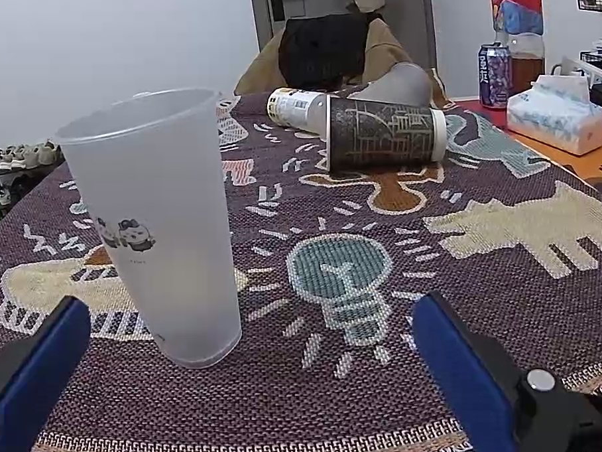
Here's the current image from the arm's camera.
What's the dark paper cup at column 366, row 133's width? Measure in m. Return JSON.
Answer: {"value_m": 0.069}
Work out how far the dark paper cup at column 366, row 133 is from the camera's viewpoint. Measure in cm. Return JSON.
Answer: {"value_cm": 42.8}
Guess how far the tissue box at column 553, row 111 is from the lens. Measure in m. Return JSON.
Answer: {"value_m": 0.435}
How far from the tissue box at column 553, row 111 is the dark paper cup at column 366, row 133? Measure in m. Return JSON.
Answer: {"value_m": 0.290}
